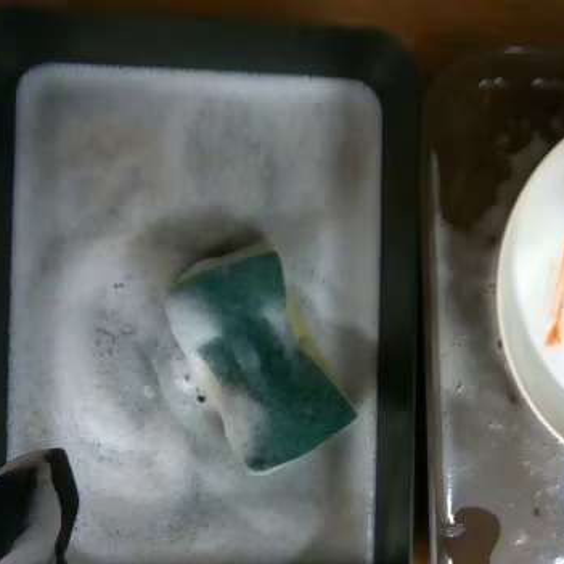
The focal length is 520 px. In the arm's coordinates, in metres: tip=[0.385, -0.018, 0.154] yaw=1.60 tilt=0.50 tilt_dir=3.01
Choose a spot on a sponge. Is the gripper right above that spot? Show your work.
Sponge: at (283, 407)
Where the gripper would land: (297, 379)
Offset right in the image: about -0.005 m
Offset up in the image: about -0.011 m
Image right, in the arm's axes = (cos(yaw), sin(yaw)) = (cos(1.60), sin(1.60)) = (-0.029, 1.000)
Image up, in the arm's axes = (-sin(yaw), cos(yaw)) = (-1.000, -0.029)
Move = offset right * image right + offset up * image up = -0.005 * (-0.029, 1.000) + (-0.011) * (-1.000, -0.029) = (0.011, -0.005) m
Goal = tip + move = (0.385, -0.018) + (0.011, -0.005) = (0.396, -0.023) m
Length of the move = sqrt(0.011^2 + (-0.005)^2) = 0.012 m
Lined up (within 0.02 m)? 0.012 < 0.02, so yes
